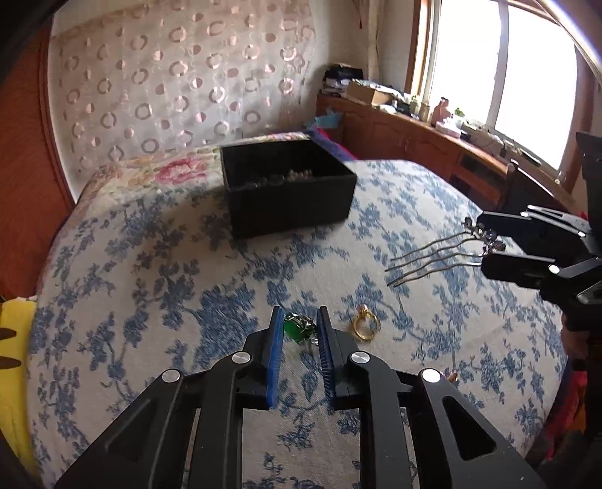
From the lens, the spot at pixel 134,300 is about 16.2 centimetres away.
The small copper-coloured trinket seen at 452,374 sits 12.7 centimetres from the camera.
distance from the wooden sideboard seen at 414,142 to the small copper-coloured trinket seen at 452,374 is roughly 151.0 centimetres
In the depth comparison of the black box seen at 287,192 and the wooden sideboard seen at 414,142, the closer one is the black box.
The z-distance from the camera to the spot at pixel 280,234 is 23.4 centimetres.
